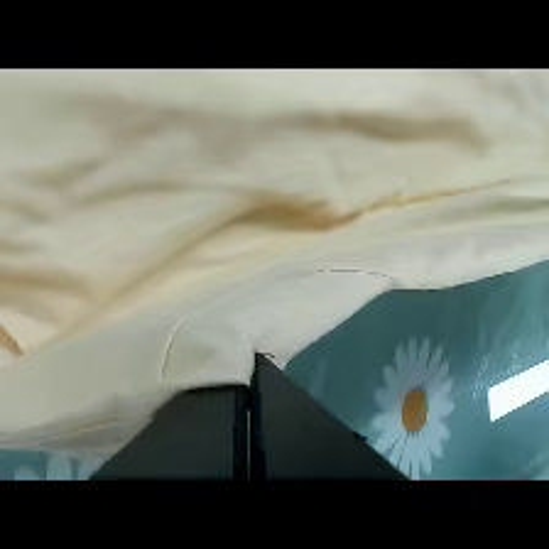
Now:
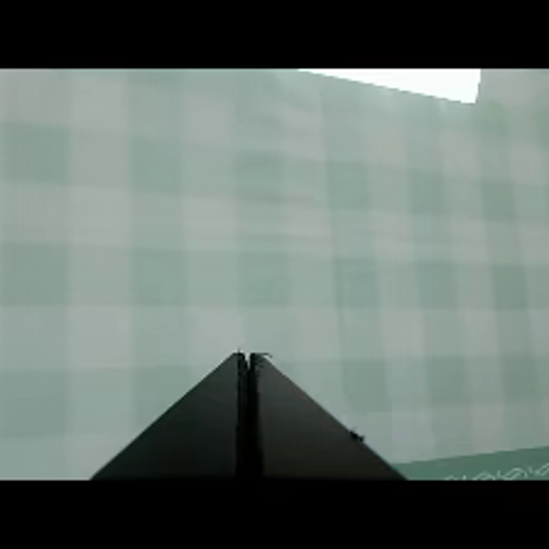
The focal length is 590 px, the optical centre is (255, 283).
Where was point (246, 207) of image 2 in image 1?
out of view
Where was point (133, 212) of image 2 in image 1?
out of view
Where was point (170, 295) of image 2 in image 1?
out of view
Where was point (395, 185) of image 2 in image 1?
out of view
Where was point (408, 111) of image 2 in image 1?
out of view
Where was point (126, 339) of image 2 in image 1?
out of view
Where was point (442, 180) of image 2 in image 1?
out of view
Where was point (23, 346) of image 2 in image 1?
out of view
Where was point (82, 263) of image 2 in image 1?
out of view
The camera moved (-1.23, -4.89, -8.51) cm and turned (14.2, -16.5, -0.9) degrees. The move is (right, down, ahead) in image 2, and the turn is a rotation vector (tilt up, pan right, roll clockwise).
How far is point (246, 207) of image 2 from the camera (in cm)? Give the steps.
Same point in image 1: out of view, so can't triangulate
Estimated depth ~ 42.5 cm
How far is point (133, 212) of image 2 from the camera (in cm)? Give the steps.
Same point in image 1: out of view, so can't triangulate
Estimated depth ~ 39.2 cm
